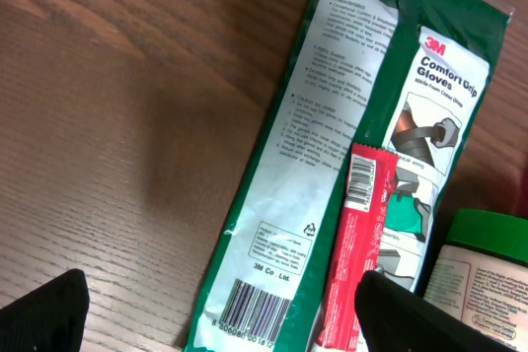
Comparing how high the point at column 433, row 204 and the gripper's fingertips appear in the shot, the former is higher.
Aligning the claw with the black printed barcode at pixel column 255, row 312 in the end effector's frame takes 2.2 centimeters right and 8.5 centimeters down.
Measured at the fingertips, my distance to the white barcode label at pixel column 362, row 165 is 13.8 centimeters.
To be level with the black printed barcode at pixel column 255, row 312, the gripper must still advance 6.5 centimeters.
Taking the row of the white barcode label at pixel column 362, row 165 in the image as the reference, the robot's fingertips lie below it.
